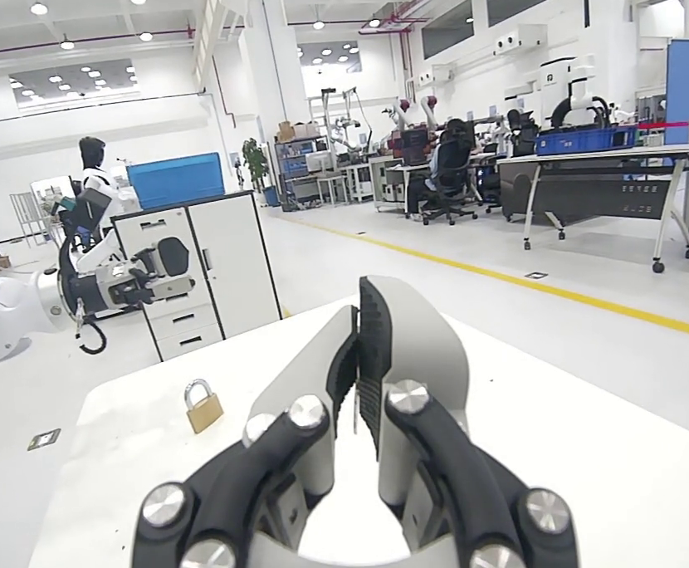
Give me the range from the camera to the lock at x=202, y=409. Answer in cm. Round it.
Approx. 51 cm
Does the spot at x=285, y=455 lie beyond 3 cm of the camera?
Yes
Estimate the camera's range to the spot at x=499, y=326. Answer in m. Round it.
Approx. 2.02 m
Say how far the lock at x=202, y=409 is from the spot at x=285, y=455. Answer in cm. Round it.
Approx. 48 cm
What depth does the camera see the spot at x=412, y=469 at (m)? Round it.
Approx. 0.08 m
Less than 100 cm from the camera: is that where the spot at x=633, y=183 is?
No
